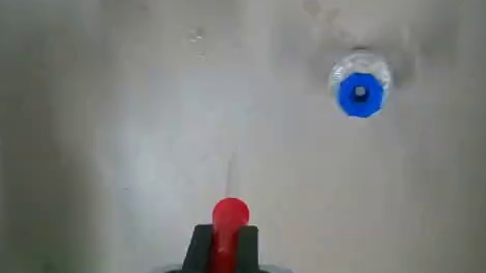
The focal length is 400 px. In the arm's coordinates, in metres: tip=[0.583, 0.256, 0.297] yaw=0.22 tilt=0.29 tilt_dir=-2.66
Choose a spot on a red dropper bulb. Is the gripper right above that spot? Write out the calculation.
Red dropper bulb: at (227, 224)
Spot straight below the gripper: (319, 104)
Offset right in the image ≈ 0.001 m
Offset up in the image ≈ 0.010 m, ignoring height (the point only appears below the landing spot because of the viewpoint)
Image right, in the arm's axes = (cos(yaw), sin(yaw)) = (cos(0.22), sin(0.22)) = (0.976, 0.218)
Image up, in the arm's axes = (-sin(yaw), cos(yaw)) = (-0.218, 0.976)
Move = offset right × image right + offset up × image up = 0.001 × (0.976, 0.218) + 0.010 × (-0.218, 0.976) = (-0.001, 0.010) m
Goal = tip + move = (0.583, 0.256) + (-0.001, 0.010) = (0.582, 0.266) m
Length of the move = √((-0.001)² + 0.010²) = 0.010 m
Lined up (within 0.02 m)? 0.010 < 0.02, so yes
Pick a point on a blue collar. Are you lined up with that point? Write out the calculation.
Blue collar: at (360, 91)
Spot straight below the gripper: (319, 104)
Offset right in the image ≈ 0.044 m
Offset up in the image ≈ 0.031 m
Image right, in the arm's axes = (cos(yaw), sin(yaw)) = (cos(0.22), sin(0.22)) = (0.976, 0.218)
Image up, in the arm's axes = (-sin(yaw), cos(yaw)) = (-0.218, 0.976)
Move = offset right × image right + offset up × image up = 0.044 × (0.976, 0.218) + 0.031 × (-0.218, 0.976) = (0.036, 0.040) m
Goal = tip + move = (0.583, 0.256) + (0.036, 0.040) = (0.619, 0.296) m
Length of the move = √(0.036² + 0.040²) = 0.054 m
Lined up (within 0.02 m)? 0.054 ≥ 0.02, so no
